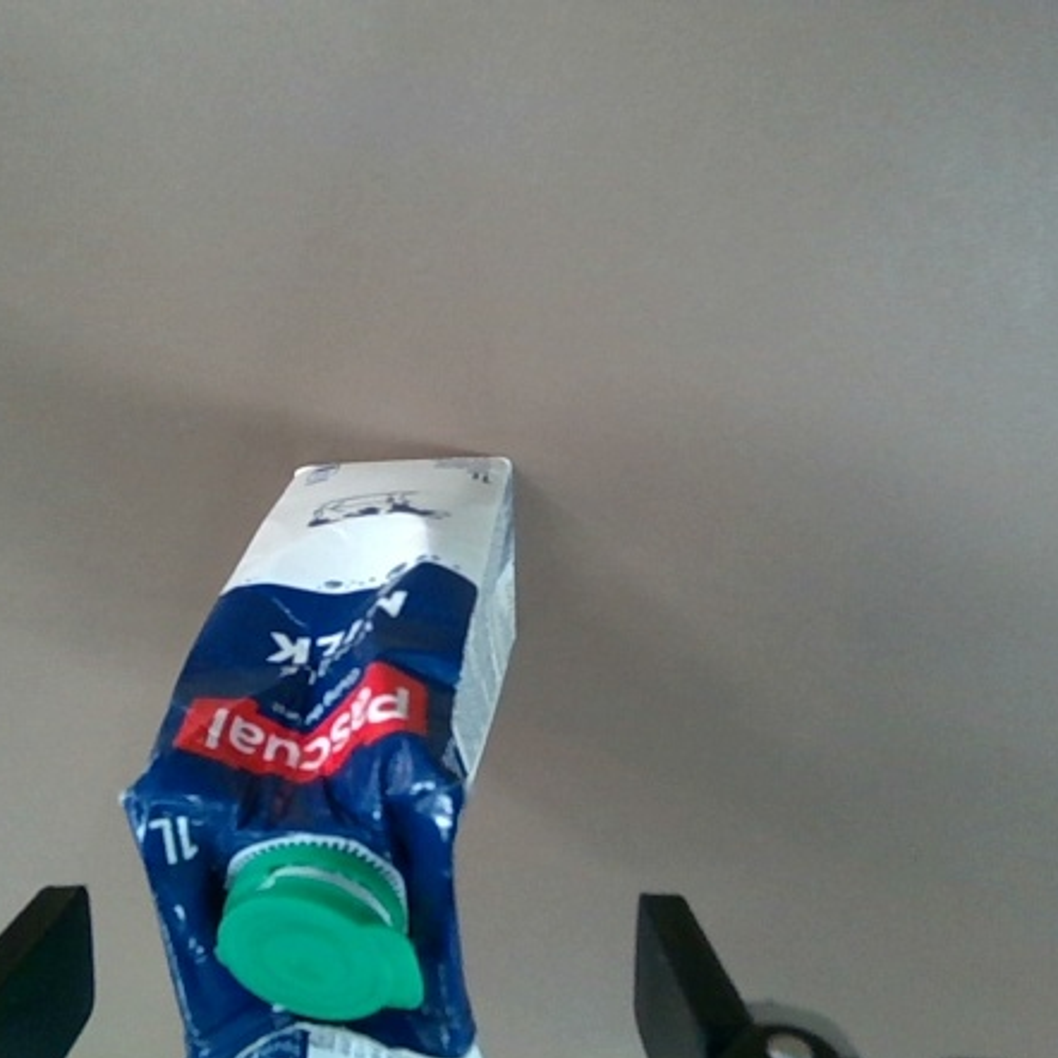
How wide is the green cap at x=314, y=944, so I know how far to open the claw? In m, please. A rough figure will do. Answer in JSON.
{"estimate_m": 0.03}
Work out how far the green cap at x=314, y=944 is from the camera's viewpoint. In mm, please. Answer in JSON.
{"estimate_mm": 146}
